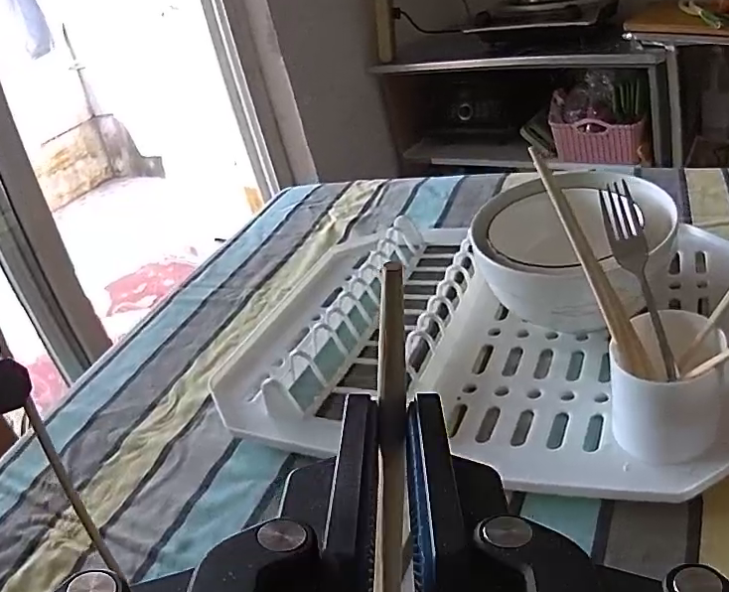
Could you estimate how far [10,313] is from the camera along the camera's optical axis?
3.471ft

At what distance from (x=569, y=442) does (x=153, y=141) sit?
3.163 m

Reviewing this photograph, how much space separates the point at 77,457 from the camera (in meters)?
0.449

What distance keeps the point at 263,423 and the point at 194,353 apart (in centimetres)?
15.0

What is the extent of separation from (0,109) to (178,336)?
665 millimetres

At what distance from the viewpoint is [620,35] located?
1.217m

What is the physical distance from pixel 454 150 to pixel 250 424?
1263 millimetres

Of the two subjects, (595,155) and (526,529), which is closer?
(526,529)

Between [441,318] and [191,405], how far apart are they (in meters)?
0.212

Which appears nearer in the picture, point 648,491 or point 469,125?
point 648,491

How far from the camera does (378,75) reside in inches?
58.89

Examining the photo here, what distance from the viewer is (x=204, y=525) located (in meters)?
0.366

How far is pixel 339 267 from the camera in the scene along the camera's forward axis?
0.599m

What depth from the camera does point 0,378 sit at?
0.182 metres

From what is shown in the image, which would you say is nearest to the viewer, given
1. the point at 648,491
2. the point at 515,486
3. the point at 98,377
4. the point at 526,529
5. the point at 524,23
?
the point at 526,529

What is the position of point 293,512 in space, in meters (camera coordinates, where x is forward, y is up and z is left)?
(0.090, -0.033, 0.011)

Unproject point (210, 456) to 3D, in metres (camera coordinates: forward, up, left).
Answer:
(0.421, -0.116, 0.111)

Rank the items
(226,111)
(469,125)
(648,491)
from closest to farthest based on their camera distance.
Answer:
(648,491), (226,111), (469,125)

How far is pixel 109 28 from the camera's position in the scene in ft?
9.072

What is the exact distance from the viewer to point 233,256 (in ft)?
2.280

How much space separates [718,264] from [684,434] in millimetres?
211

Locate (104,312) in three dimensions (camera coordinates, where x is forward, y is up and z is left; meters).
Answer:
(2.210, -0.072, 0.999)

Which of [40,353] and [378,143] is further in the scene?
[378,143]
